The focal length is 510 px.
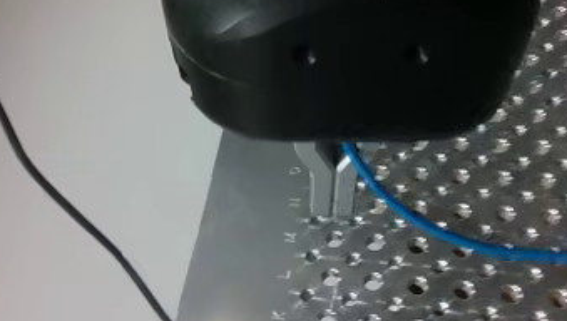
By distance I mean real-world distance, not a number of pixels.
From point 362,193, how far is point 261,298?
0.243 feet

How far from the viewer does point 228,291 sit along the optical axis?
245 mm

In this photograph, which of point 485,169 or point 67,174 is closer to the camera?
point 485,169

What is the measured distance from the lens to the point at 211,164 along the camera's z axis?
0.962 feet

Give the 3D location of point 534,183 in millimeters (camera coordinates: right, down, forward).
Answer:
(124, 11, 249)

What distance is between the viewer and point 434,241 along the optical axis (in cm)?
24.2

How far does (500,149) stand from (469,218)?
0.149ft

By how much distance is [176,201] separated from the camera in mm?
284

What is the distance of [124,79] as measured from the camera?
1.127 ft

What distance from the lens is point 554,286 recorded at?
0.727 feet

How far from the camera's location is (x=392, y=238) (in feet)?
0.807

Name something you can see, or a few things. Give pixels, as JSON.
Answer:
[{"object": "blue cable", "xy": [437, 233]}]

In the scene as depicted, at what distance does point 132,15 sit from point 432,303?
288 mm

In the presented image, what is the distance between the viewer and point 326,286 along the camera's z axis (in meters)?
0.239

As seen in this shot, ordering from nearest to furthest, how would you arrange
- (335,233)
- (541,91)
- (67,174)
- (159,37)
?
1. (335,233)
2. (541,91)
3. (67,174)
4. (159,37)

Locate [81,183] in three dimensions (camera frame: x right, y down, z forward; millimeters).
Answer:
(-119, 13, 302)

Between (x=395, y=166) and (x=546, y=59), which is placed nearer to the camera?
(x=395, y=166)

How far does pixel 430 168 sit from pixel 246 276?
11.0 cm
